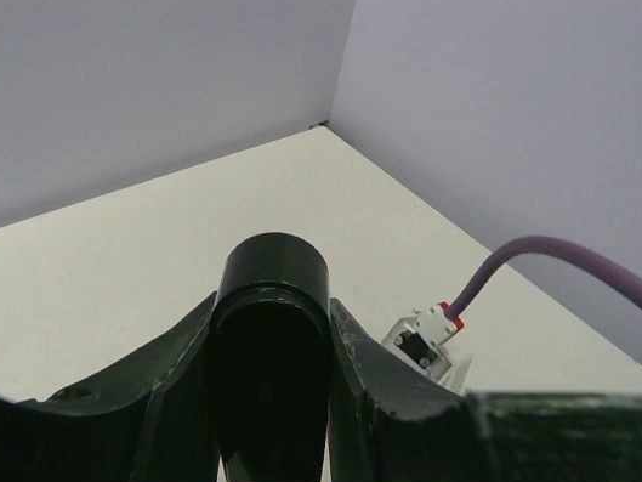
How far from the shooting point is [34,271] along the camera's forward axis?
52.1cm

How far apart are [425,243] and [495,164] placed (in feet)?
0.491

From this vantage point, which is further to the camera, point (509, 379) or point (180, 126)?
point (180, 126)

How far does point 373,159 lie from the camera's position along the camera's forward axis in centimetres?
84.9

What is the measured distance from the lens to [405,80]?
746 mm

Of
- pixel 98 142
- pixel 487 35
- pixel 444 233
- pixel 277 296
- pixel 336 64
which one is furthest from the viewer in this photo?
pixel 336 64

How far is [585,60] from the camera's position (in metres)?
0.564

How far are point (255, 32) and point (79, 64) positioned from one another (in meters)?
0.244

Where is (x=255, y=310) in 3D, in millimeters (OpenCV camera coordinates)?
(-15, 16, 107)

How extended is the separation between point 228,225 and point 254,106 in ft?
0.711

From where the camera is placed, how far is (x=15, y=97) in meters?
0.490

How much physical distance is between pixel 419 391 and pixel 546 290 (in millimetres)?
692

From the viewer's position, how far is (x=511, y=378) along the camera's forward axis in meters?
0.542

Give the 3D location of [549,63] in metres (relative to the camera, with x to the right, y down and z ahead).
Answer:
(0.275, -0.214, 0.593)

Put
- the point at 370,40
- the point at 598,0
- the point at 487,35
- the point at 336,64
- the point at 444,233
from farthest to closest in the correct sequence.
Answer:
the point at 336,64
the point at 370,40
the point at 444,233
the point at 487,35
the point at 598,0

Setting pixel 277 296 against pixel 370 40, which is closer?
pixel 277 296

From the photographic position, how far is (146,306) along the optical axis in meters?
0.518

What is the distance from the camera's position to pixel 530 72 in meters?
0.611

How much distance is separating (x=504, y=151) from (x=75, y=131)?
56.0cm

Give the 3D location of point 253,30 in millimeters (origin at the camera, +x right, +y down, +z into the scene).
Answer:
(-93, -287, 651)

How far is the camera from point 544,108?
0.615 m

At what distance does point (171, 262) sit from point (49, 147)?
200 mm

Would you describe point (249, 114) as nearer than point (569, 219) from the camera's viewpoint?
No
